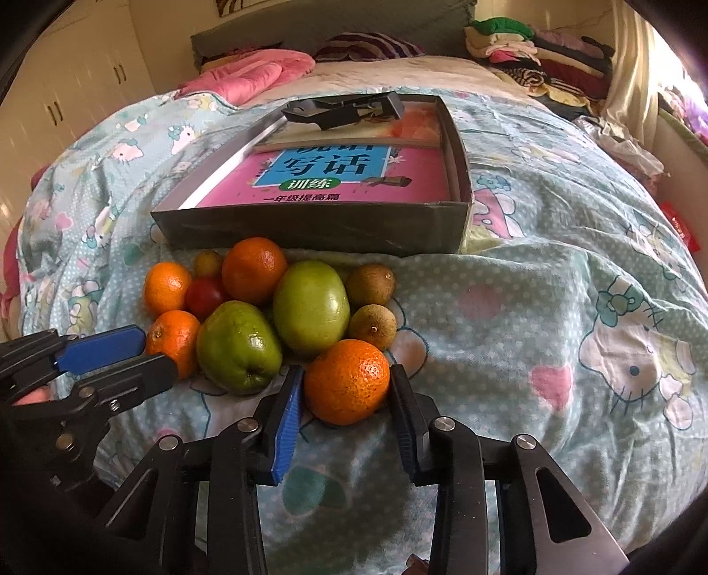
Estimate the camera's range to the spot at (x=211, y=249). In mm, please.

Approximately 184 mm.

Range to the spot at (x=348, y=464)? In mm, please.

Approximately 100 mm.

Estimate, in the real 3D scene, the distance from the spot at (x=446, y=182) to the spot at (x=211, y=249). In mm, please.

Approximately 187 mm.

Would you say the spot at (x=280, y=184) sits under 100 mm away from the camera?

Nope.

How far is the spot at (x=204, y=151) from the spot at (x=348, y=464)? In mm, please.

Approximately 429 mm.

